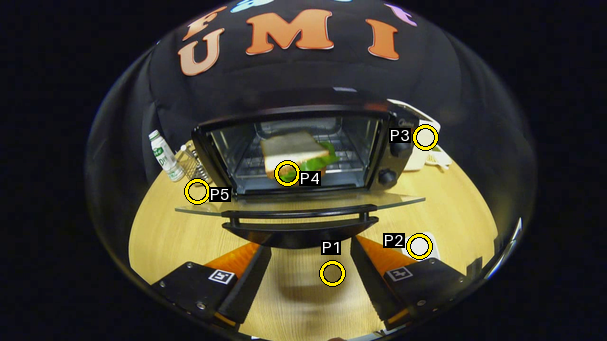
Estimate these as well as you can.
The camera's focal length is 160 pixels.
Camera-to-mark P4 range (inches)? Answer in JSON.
{"estimate_in": 8.2}
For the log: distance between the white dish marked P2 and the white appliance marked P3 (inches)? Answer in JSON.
{"estimate_in": 10.5}
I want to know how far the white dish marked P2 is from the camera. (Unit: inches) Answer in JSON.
{"estimate_in": 6.8}
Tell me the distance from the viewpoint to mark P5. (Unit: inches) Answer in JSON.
{"estimate_in": 12.8}
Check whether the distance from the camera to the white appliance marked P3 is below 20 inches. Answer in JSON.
{"estimate": true}
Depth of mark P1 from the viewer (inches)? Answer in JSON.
{"estimate_in": 7.7}
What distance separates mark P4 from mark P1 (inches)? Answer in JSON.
{"estimate_in": 7.6}
